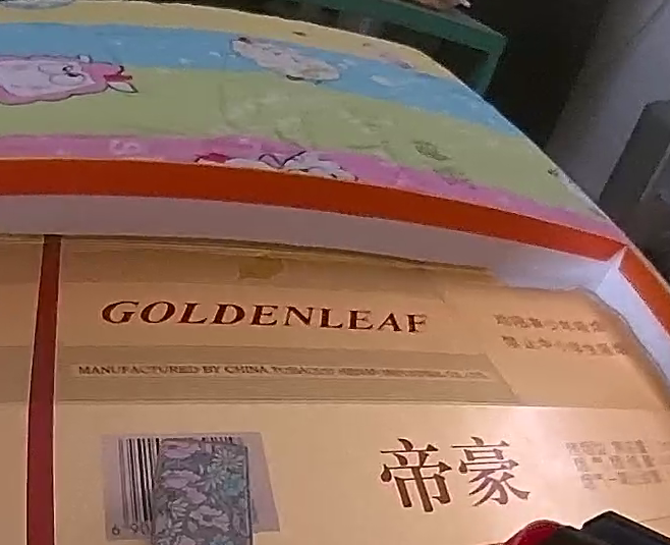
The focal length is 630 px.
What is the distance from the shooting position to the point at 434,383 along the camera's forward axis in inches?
7.92

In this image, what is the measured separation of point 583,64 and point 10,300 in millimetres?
2380

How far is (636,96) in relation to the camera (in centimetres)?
205.4

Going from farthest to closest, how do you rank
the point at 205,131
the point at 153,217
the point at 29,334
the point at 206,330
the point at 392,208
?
the point at 205,131 → the point at 392,208 → the point at 153,217 → the point at 206,330 → the point at 29,334

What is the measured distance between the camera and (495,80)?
2122 millimetres

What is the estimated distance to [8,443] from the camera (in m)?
0.13

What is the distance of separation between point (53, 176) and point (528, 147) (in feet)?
1.36

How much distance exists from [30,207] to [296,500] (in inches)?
5.41

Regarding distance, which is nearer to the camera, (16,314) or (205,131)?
(16,314)

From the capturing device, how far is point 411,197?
0.826ft

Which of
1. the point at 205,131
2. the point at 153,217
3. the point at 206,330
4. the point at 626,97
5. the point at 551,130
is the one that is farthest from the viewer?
the point at 551,130

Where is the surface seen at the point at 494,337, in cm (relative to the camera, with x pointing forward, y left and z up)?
(24.0, -6.2, -2.3)

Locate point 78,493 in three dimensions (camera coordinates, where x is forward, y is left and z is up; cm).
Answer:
(12.7, 5.8, -4.9)

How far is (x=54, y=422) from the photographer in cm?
14.0

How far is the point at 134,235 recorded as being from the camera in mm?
221

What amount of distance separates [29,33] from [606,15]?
227.9 cm

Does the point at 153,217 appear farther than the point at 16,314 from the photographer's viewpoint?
Yes

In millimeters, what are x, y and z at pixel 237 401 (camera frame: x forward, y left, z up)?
(167, 26, -35)

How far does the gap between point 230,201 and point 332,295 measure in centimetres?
5.0

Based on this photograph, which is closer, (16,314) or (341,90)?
(16,314)

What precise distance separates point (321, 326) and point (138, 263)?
0.218 feet

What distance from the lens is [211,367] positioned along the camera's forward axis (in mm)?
177

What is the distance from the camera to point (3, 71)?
0.35 meters
